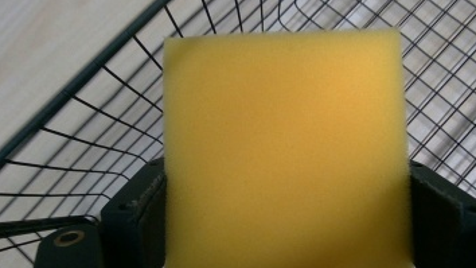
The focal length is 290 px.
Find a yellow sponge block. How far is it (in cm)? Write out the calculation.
Location: (288, 217)
Endpoints: (167, 173), (408, 172)
Size in pixels = √((408 - 167)² + (173 - 172)²) = 241 px
Real size ≈ 6.8 cm
Distance from the camera = focal length × real size / size in pixels = 290 × 6.8 / 241 = 8.2 cm
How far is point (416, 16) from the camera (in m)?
0.159
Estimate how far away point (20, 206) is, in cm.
15.5
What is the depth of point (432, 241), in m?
0.075
